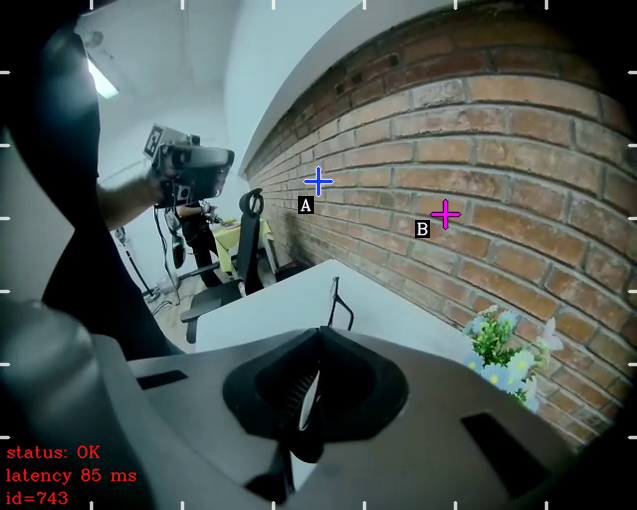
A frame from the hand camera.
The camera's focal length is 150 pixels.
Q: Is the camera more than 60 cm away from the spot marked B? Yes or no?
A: No.
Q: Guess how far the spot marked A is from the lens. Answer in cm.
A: Roughly 60.0 cm.
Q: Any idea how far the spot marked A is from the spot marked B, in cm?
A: Close to 49.1 cm.
